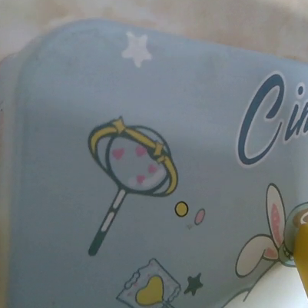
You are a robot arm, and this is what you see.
Operator: To center the tin at (131, 170) on the gripper's axis, what sideways and vertical motion is required, in centimetres?
Robot: 0.3cm left, then 3.1cm up
